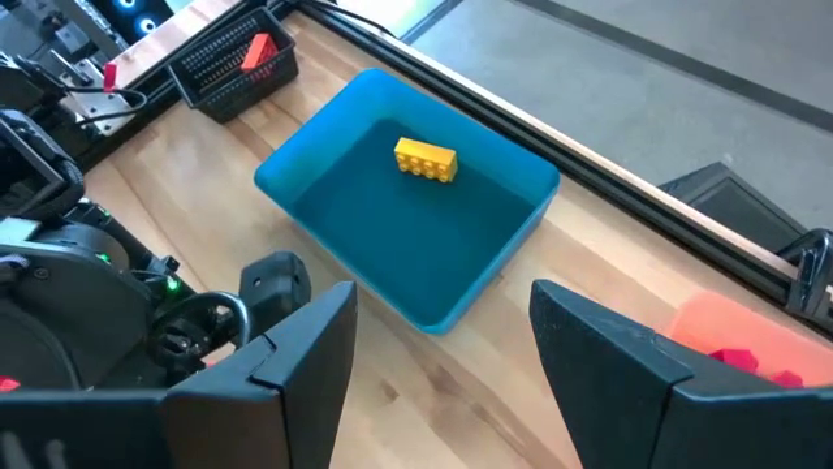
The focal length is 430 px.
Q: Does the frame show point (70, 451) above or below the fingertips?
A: Below.
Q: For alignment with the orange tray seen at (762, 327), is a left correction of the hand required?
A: Nope.
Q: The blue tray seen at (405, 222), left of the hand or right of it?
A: Left.
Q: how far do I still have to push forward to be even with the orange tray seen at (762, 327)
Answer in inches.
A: 6.4 in.
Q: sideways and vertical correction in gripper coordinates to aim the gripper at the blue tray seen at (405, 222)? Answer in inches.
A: Left: 0.8 in and down: 3.6 in.
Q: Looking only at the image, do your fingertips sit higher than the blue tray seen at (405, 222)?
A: Nope.
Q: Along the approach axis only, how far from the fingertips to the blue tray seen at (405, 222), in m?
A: 0.332 m.
